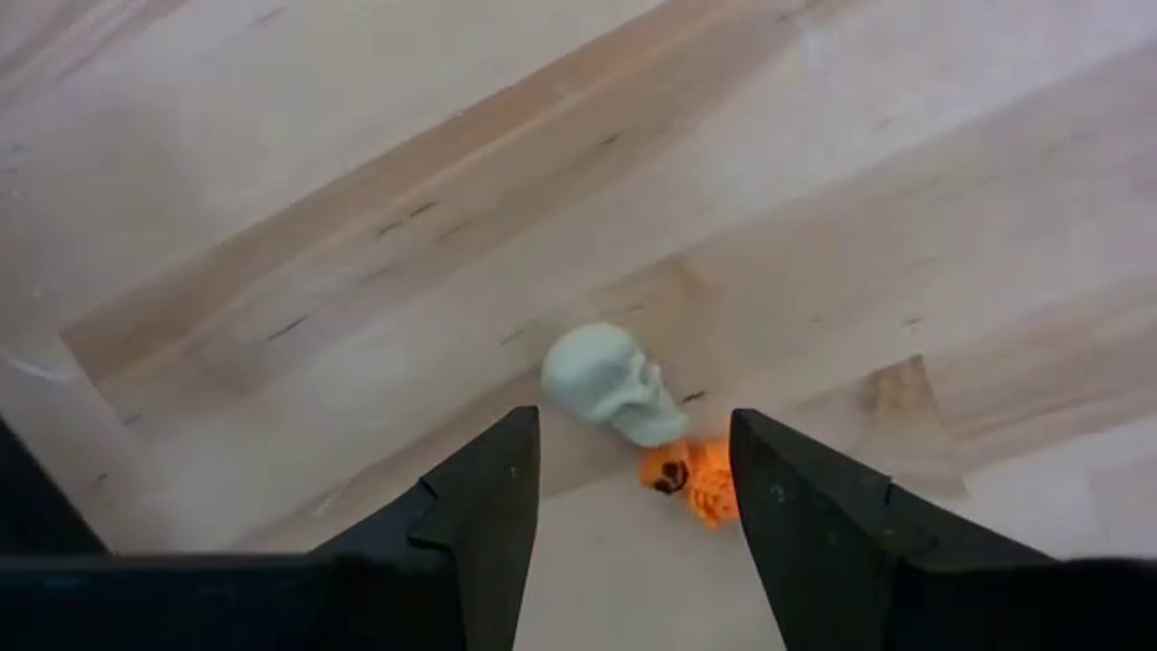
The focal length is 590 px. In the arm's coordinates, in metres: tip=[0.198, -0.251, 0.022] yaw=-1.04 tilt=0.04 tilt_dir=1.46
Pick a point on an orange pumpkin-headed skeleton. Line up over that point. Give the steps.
Orange pumpkin-headed skeleton: at (684, 469)
Where the gripper would land: (634, 403)
Offset right in the picture ≈ 0.012 m
Offset up in the picture ≈ -0.020 m
Picture right, in the arm's axes = (cos(yaw), sin(yaw)) = (cos(-1.04), sin(-1.04)) = (0.506, -0.862)
Picture up, in the arm's axes = (-sin(yaw), cos(yaw)) = (0.862, 0.506)
Move = offset right × picture right + offset up × picture up = 0.012 × (0.506, -0.862) + (-0.020) × (0.862, 0.506) = (-0.011, -0.020) m
New position = tip + move = (0.198, -0.251) + (-0.011, -0.020) = (0.187, -0.271) m
Distance to move = √((-0.011)² + (-0.020)²) = 0.023 m
Lined up already (within 0.02 m)? 0.023 ≥ 0.02, so no
